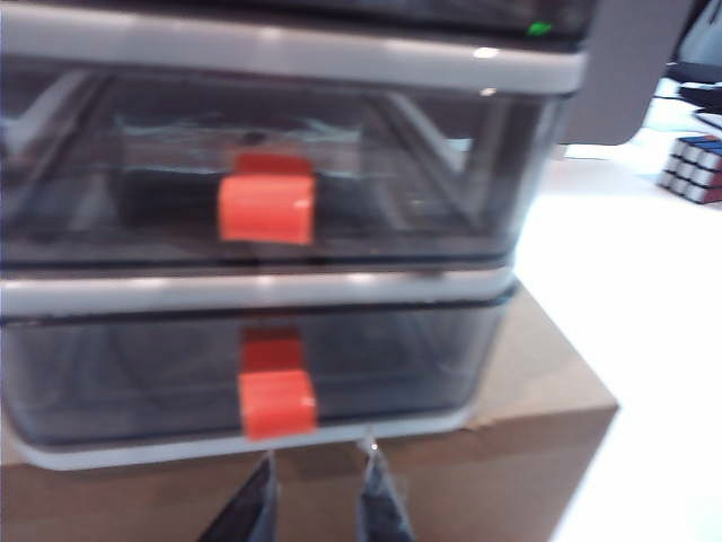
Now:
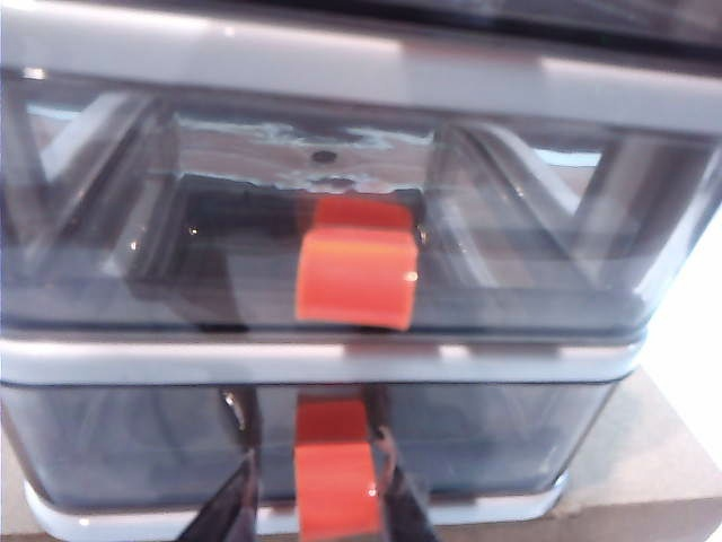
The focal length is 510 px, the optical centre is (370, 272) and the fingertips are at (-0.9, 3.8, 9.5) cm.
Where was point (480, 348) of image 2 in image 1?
[379, 274]
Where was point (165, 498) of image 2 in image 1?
[137, 430]
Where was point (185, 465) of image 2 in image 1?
[150, 400]
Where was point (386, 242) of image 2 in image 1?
[288, 180]
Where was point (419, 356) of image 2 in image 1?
[328, 281]
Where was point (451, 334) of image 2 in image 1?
[355, 264]
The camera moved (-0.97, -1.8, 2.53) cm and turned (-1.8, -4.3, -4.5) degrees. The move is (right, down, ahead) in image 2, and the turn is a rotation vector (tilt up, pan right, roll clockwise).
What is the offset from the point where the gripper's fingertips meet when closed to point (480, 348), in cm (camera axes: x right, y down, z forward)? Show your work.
Match in image 1: (379, 274)
Lens distortion: small
Corrected for the turn = (379, 274) rotated by (1.8, 4.3, 4.5) degrees = (418, 260)
Shift in y = 260 - 348 = -88 px
Pixels from centre = 260 - 272 = -12 px
Depth = (focal length * move down - pixels from centre * move ahead) / shift = (510 * (-1.8) - (-12) * 2.53) / (-88) = (-918 - (-30.36)) / (-88) = -887.64 / (-88) = 10.1 cm
Right of the camera = (x - centre x) * depth / focal length = (480 - 370) * 10.1 / 510 = 2.2 cm
Down from the camera = (y - centre y) * depth / focal length = (348 - 272) * 10.1 / 510 = 1.5 cm
Offset = (right, down, depth) - fingertips = (2.2, 1.5, 10.1) - (-0.9, 3.8, 9.5) = (3.1, -2.3, 0.6) cm
Would closing now pinch that exact spot? no
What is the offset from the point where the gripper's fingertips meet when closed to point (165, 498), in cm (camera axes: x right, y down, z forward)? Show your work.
Match in image 1: (137, 430)
Lens distortion: small
Corrected for the turn = (137, 430) rotated by (1.8, 4.3, 4.5) degrees = (173, 392)
Shift in y = 392 - 498 = -106 px
Pixels from centre = 392 - 272 = 120 px
Depth = (focal length * move down - pixels from centre * move ahead) / shift = (510 * (-1.8) - 120 * 2.53) / (-106) = (-918 - 303.6) / (-106) = -1221.6 / (-106) = 11.5 cm
Right of the camera = (x - centre x) * depth / focal length = (165 - 370) * 11.5 / 510 = -4.6 cm
Down from the camera = (y - centre y) * depth / focal length = (498 - 272) * 11.5 / 510 = 5.1 cm
Offset = (right, down, depth) - fingertips = (-4.6, 5.1, 11.5) - (-0.9, 3.8, 9.5) = (-3.7, 1.3, 2.0) cm
Would closing now pinch that exact spot? no
